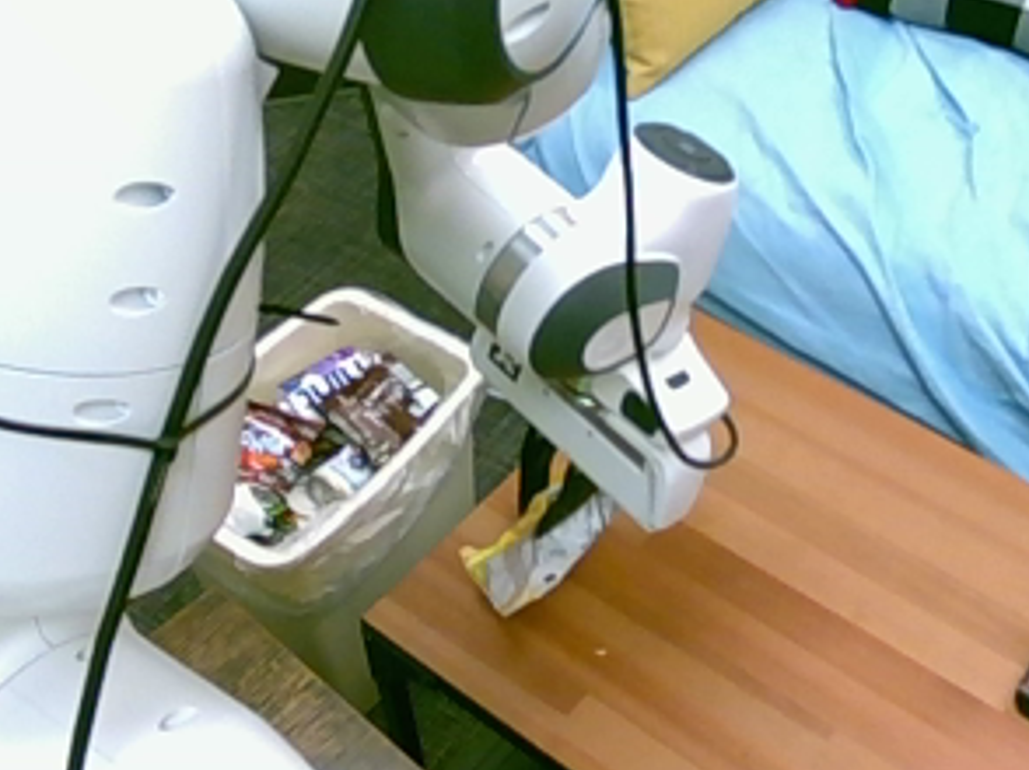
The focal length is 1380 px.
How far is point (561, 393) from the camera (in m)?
0.95
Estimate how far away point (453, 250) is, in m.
0.79
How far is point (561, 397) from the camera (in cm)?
95.1
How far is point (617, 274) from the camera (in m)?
0.77
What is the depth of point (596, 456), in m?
0.94
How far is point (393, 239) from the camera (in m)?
0.82
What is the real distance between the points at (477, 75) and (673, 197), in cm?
39.9
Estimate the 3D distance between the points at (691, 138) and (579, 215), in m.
0.10
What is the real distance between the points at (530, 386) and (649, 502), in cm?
12.3
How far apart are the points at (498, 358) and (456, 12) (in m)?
0.61
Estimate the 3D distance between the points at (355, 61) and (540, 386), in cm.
56.0
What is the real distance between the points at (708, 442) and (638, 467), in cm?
4.9
